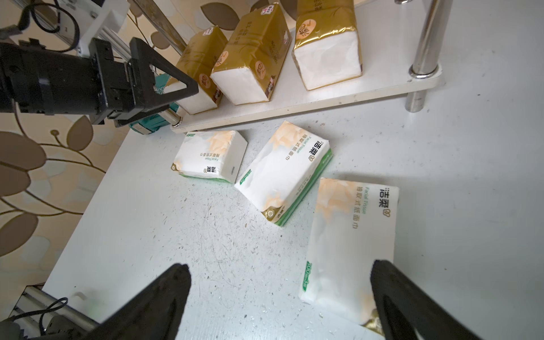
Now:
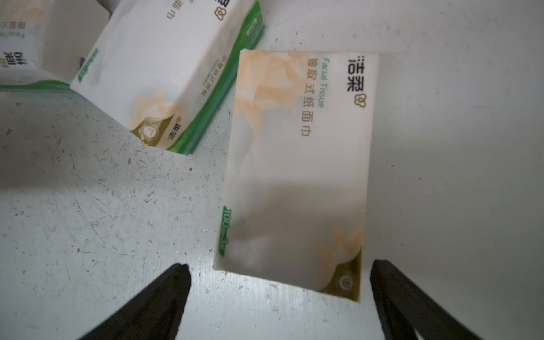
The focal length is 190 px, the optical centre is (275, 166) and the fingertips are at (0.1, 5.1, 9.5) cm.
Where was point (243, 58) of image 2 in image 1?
[322, 182]
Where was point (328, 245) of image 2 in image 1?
[367, 295]
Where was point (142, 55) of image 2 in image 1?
[271, 175]
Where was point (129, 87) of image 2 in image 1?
[264, 190]
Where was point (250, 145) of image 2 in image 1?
[324, 229]
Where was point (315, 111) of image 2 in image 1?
[360, 215]
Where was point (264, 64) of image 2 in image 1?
[333, 187]
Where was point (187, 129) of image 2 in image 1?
[285, 212]
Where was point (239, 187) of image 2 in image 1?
[316, 252]
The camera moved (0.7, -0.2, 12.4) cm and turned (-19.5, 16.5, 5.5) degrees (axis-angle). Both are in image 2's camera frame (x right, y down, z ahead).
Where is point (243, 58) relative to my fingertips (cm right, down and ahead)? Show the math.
Match in image 1: (322, 182)
Lens distortion: small, but non-square pixels can throw off triangulation
Depth ≈ 12.7 cm
Right of the camera ≈ -2.2 cm
Down from the camera ≈ -6.7 cm
Offset = (right, down, depth) - fingertips = (-2.2, -6.7, 12.7) - (0.1, 5.1, 9.5) = (-2.3, -11.8, 3.2) cm
Would closing now pinch that exact spot? no
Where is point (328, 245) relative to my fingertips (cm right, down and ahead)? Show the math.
Match in image 1: (367, 295)
Lens distortion: small, but non-square pixels can throw off triangulation
Depth ≈ 10.6 cm
Right of the camera ≈ 2.9 cm
Down from the camera ≈ 4.1 cm
Offset = (right, down, depth) - fingertips = (2.9, 4.1, 10.6) - (0.1, 5.1, 9.5) = (2.8, -1.0, 1.1) cm
Would closing now pinch that exact spot? maybe
